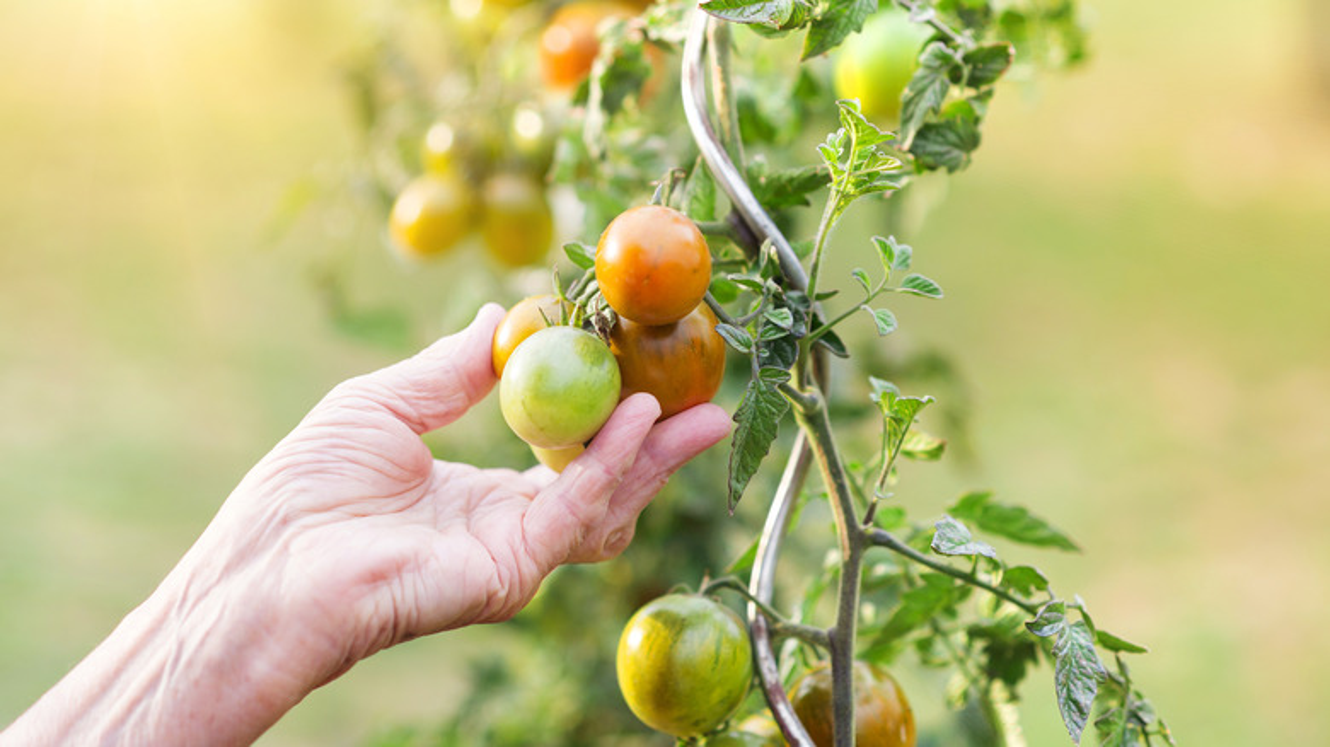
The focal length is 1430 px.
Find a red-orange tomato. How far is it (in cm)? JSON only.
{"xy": [653, 265], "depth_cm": 47.6}
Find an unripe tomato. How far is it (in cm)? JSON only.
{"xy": [684, 664], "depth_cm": 51.7}
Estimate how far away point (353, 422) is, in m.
0.581
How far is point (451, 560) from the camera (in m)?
0.548
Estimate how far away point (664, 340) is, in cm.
51.0
